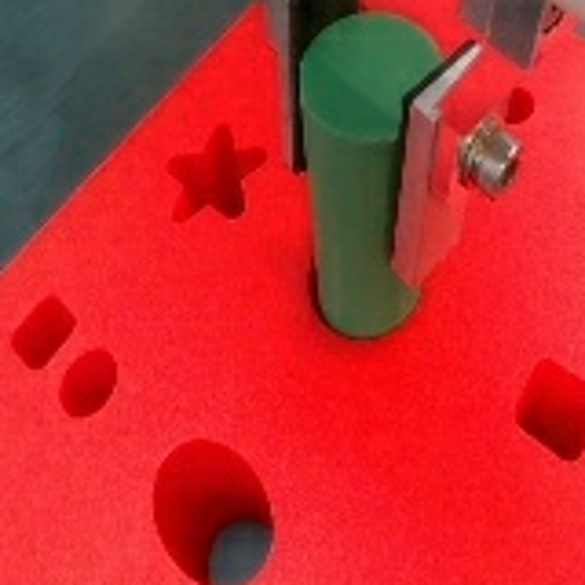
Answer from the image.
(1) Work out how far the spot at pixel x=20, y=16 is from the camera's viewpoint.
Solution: About 26.3 centimeters.
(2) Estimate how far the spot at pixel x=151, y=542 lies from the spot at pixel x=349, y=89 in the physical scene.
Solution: About 10.0 centimeters.
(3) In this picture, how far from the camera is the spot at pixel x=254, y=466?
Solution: About 15.6 centimeters.
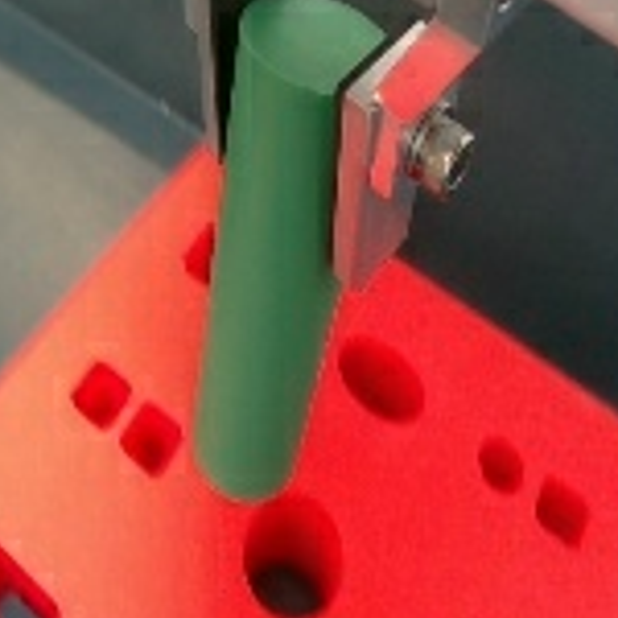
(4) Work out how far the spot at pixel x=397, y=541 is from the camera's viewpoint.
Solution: About 23.4 centimeters.
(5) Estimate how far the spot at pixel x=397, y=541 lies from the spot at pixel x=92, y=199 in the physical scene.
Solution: About 22.6 centimeters.
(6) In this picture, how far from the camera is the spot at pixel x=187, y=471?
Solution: About 23.5 centimeters.
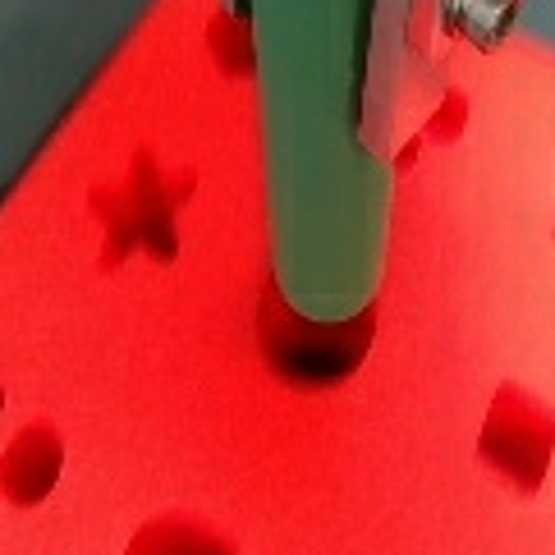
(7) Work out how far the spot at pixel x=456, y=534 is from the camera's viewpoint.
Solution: About 19.2 centimeters.
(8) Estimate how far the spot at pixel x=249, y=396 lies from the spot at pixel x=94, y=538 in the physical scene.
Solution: About 5.1 centimeters.
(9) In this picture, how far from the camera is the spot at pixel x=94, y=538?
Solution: About 19.7 centimeters.
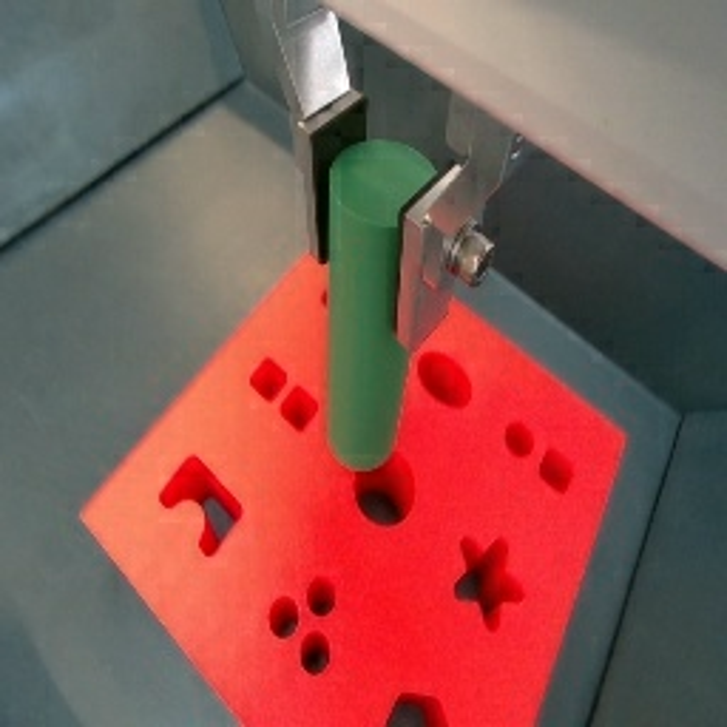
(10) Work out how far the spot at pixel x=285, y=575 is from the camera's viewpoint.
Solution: About 22.9 centimeters.
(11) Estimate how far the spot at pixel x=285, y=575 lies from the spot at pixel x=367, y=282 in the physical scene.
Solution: About 14.7 centimeters.
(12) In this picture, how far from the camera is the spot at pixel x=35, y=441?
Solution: About 30.2 centimeters.
